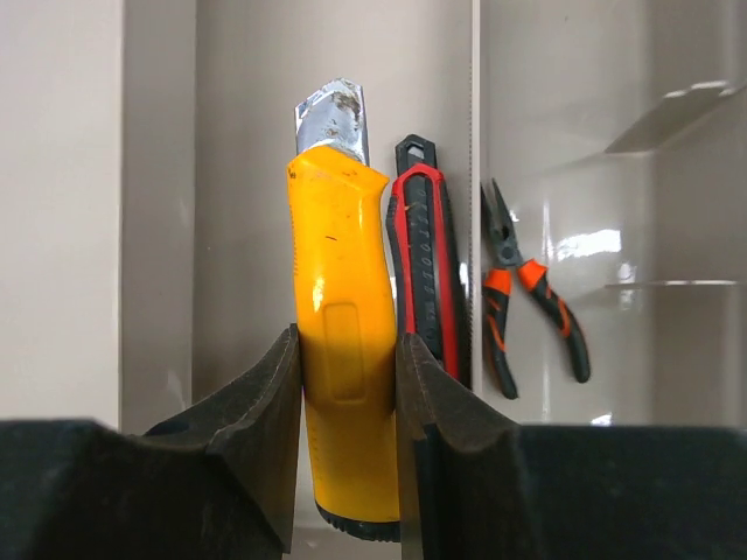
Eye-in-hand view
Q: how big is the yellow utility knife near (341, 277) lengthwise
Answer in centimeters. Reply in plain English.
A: Around 13.2 centimetres long.
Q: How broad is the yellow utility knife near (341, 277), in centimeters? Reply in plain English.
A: About 2.7 centimetres, judging by the image.
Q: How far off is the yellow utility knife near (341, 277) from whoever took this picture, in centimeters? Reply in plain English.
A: 12.2 centimetres from the camera.
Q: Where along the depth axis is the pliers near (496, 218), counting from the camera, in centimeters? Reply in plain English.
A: Around 34.0 centimetres.
